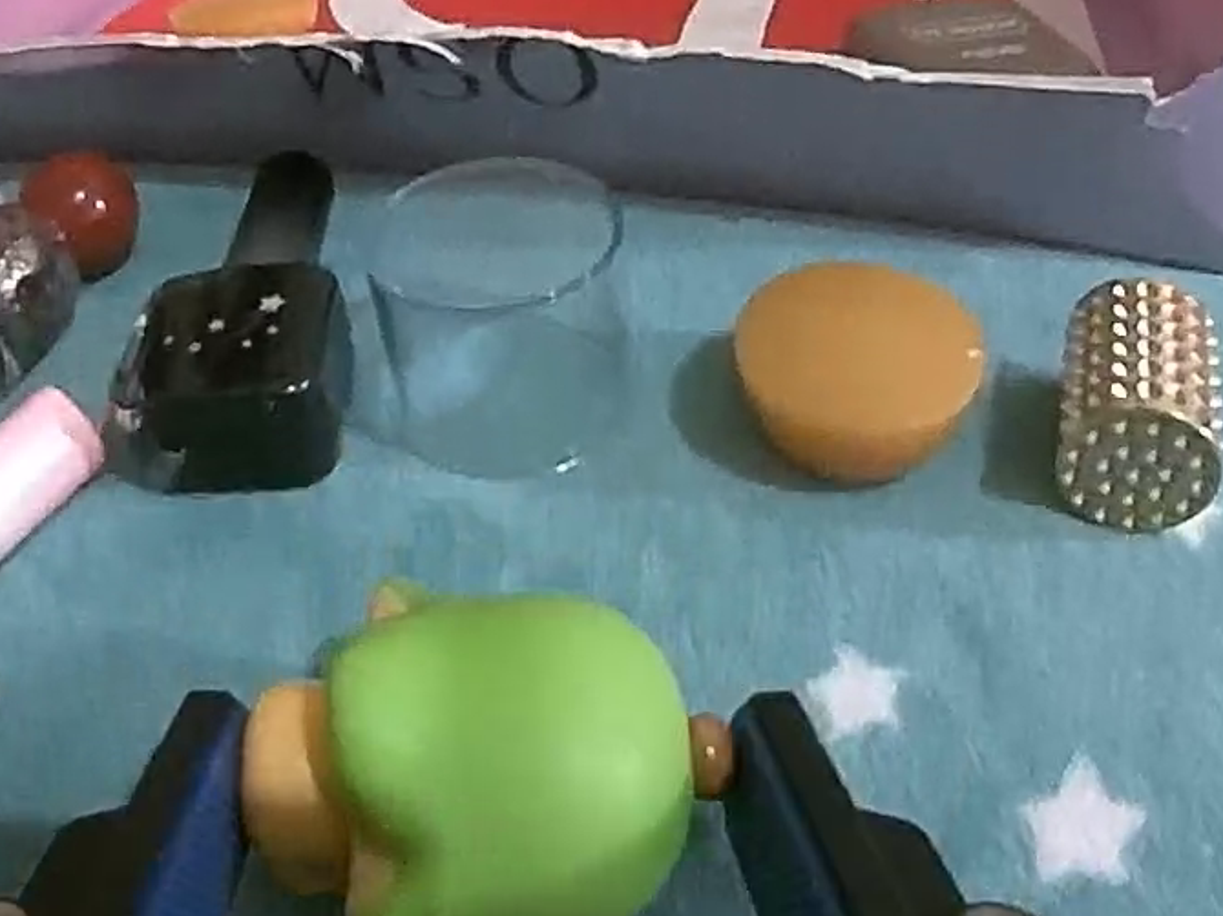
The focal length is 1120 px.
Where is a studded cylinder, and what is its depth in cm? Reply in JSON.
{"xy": [1143, 402], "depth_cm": 13.0}
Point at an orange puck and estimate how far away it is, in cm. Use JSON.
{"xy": [860, 365], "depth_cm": 15.1}
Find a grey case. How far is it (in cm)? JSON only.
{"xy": [970, 37], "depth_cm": 20.5}
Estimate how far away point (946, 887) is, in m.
0.081
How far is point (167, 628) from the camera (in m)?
0.154
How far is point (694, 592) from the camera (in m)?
0.148
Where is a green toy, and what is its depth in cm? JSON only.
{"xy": [504, 803], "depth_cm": 9.6}
